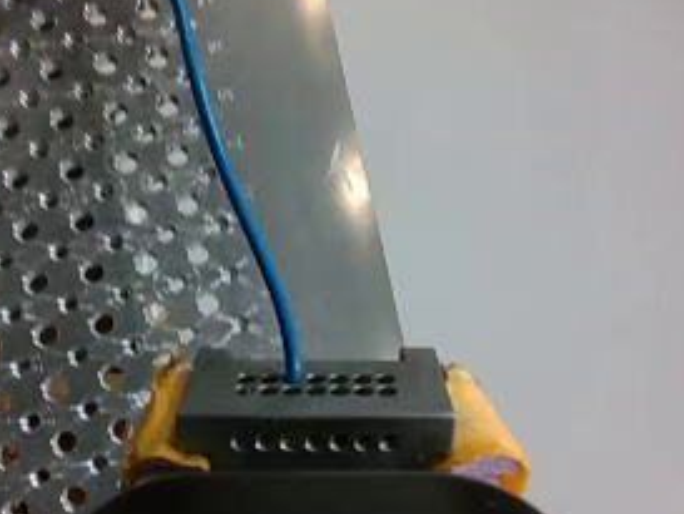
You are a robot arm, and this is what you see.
**Depth estimate for the spot at (x=479, y=294), please.**
Relative to the camera, the spot at (x=479, y=294) sits at a depth of 311 mm.

**Using depth, how far is the spot at (x=529, y=191) from the spot at (x=13, y=28)?**
The Euclidean distance from the spot at (x=529, y=191) to the spot at (x=13, y=28) measures 215 mm.

**Would you say the spot at (x=529, y=191) is behind the spot at (x=18, y=389), depth-wise, from the camera's view?**
Yes

**The spot at (x=377, y=94) vs the spot at (x=81, y=477): is the first one farther from the camera?**
Yes

**Estimate depth: the spot at (x=597, y=505).**
The distance from the camera to the spot at (x=597, y=505) is 307 mm.

**How far do you reckon the spot at (x=81, y=477) is from the spot at (x=18, y=389)?**
The straight-line distance between the spot at (x=81, y=477) and the spot at (x=18, y=389) is 39 mm.

